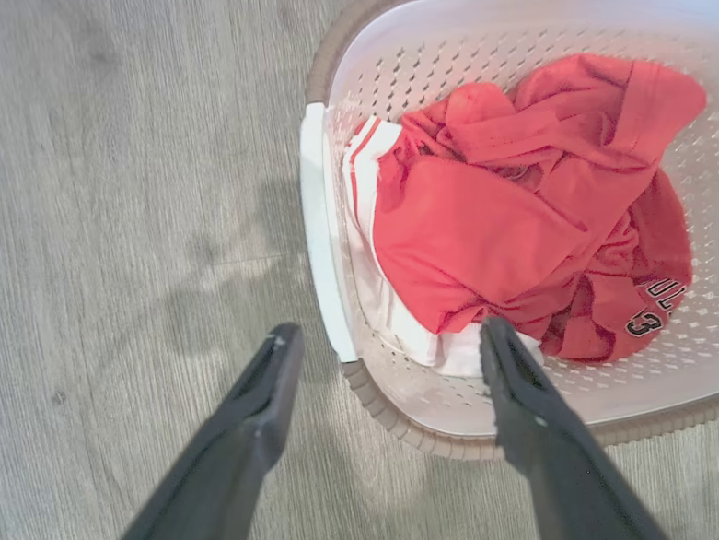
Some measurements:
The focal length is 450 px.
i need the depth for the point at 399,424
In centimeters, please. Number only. 22.3
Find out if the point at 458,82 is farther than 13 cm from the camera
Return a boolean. true
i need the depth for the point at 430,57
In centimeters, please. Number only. 26.8
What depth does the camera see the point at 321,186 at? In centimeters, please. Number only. 21.4
